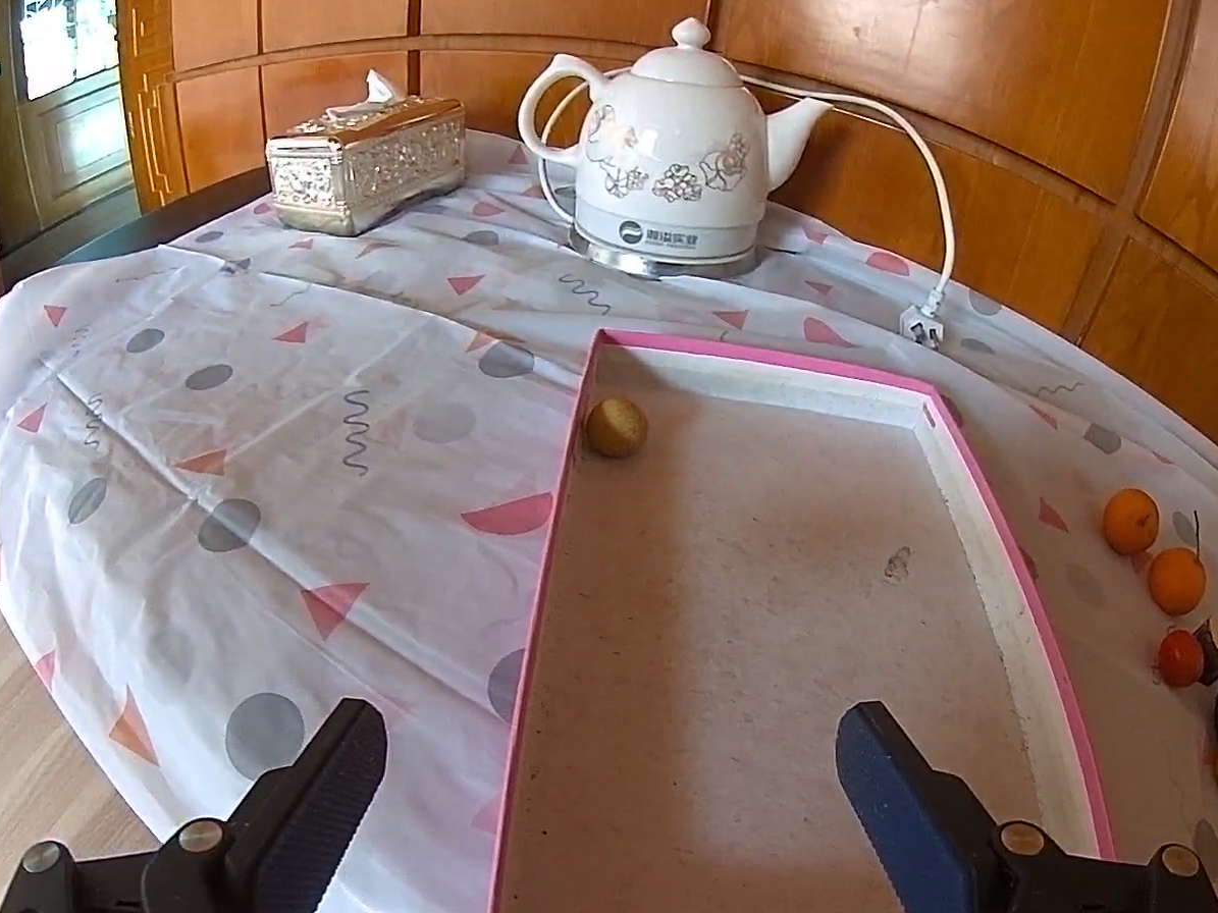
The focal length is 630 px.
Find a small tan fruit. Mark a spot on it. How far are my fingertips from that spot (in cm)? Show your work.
Where the fingertips would meet: at (607, 693), depth ≈ 13.1 cm
Small tan fruit: at (617, 425), depth ≈ 26.1 cm
Forward = object depth - fingertip depth = 26.1 - 13.1 = 13.0 cm
Right of the fingertips ≈ 0.4 cm
Down from the fingertips ≈ -7.9 cm
Straight-line distance = √(forward² + right² + down²) = √(13.0² + 0.4² + (-7.9)²) = 15.2 cm
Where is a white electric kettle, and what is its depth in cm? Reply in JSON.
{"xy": [679, 158], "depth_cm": 36.3}
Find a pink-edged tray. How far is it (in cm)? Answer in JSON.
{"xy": [804, 544], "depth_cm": 24.8}
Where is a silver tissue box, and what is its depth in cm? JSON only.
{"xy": [346, 167], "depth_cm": 41.9}
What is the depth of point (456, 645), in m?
0.204
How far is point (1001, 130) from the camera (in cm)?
34.6
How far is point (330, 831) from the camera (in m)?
0.083
